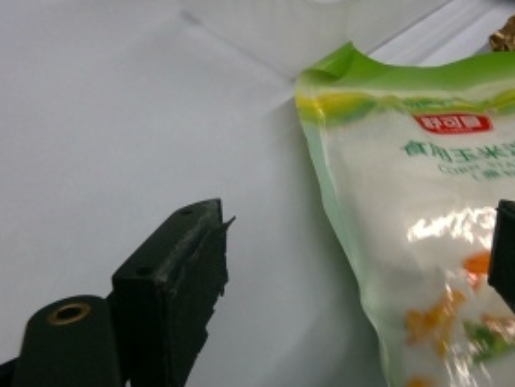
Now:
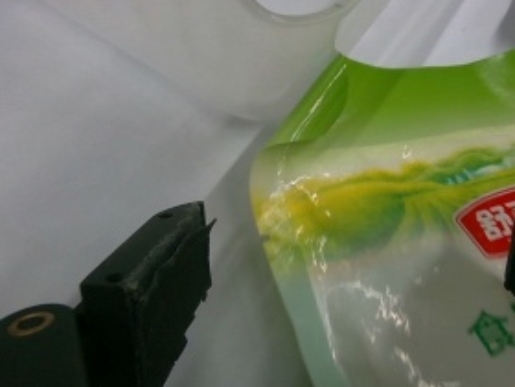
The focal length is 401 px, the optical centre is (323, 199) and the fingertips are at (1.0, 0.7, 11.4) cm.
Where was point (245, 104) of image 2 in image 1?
[298, 66]
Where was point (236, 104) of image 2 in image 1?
[294, 66]
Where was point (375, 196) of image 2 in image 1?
[361, 99]
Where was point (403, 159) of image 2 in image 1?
[384, 94]
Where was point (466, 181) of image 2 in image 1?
[418, 107]
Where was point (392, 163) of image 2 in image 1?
[377, 94]
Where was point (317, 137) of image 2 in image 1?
[336, 82]
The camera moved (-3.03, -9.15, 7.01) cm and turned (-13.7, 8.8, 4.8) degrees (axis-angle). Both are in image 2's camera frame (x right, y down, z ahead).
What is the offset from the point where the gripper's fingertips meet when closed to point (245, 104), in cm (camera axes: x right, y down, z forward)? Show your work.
Match in image 1: (298, 66)
Lens distortion: small
With the camera's turn undone = (298, 66) rotated by (13.7, -8.8, -4.8) degrees = (211, -52)
Parallax in y = -52 - 104 = -156 px
Pixels from centre = -52 - 199 = -251 px
Depth = (focal length · move down - pixels from centre · move ahead) / parallax = (401 · (-9.15) - (-251) · 7.01) / (-156) = (-3669.15 - (-1759.51)) / (-156) = -1909.64 / (-156) = 12.2 cm
Right of the camera = (x - centre x) · depth / focal length = (245 - 323) · 12.2 / 401 = -2.4 cm
Down from the camera = (y - centre y) · depth / focal length = (104 - 199) · 12.2 / 401 = -2.9 cm
From the fingertips = (right, down, depth) - fingertips = (-2.4, -2.9, 12.2) - (1.0, 0.7, 11.4) = (-3.4, -3.6, 0.8) cm
If I closed now, would that point be between the fingertips? no
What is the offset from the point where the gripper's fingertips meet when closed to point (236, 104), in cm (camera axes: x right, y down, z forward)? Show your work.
Match in image 1: (294, 66)
Lens distortion: small
With the camera's turn undone = (294, 66) rotated by (13.7, -8.8, -4.8) degrees = (206, -51)
Parallax in y = -51 - 104 = -155 px
Pixels from centre = -51 - 199 = -250 px
Depth = (focal length · move down - pixels from centre · move ahead) / parallax = (401 · (-9.15) - (-250) · 7.01) / (-155) = (-3669.15 - (-1752.5)) / (-155) = -1916.65 / (-155) = 12.4 cm
Right of the camera = (x - centre x) · depth / focal length = (236 - 323) · 12.4 / 401 = -2.7 cm
Down from the camera = (y - centre y) · depth / focal length = (104 - 199) · 12.4 / 401 = -2.9 cm
From the fingertips = (right, down, depth) - fingertips = (-2.7, -2.9, 12.4) - (1.0, 0.7, 11.4) = (-3.7, -3.6, 1.0) cm
If I closed now, would that point be between the fingertips? no
